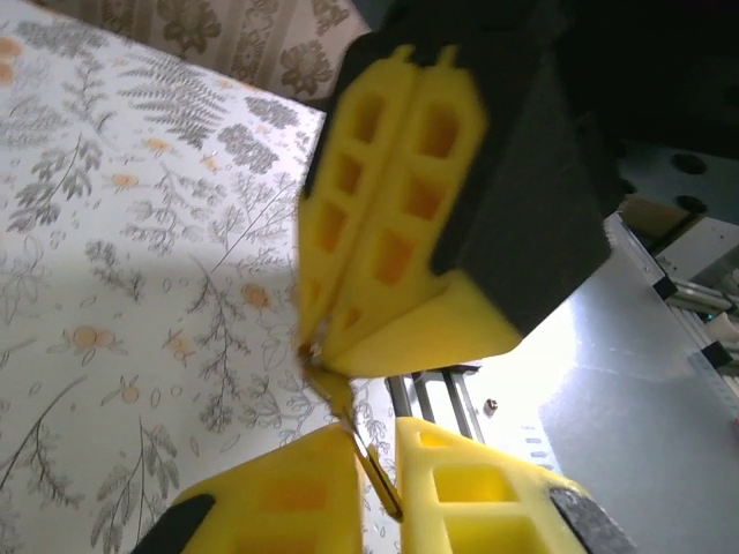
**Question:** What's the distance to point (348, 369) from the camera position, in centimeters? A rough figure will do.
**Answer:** 9 centimeters.

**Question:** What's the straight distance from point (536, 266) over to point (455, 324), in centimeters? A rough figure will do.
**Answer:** 2 centimeters.

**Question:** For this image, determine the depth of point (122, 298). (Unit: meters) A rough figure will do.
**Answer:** 0.27 meters.

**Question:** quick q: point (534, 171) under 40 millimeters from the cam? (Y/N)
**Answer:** N.

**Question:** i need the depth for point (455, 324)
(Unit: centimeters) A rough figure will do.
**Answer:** 8 centimeters.

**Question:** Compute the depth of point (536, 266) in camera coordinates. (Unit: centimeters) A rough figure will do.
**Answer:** 8 centimeters.

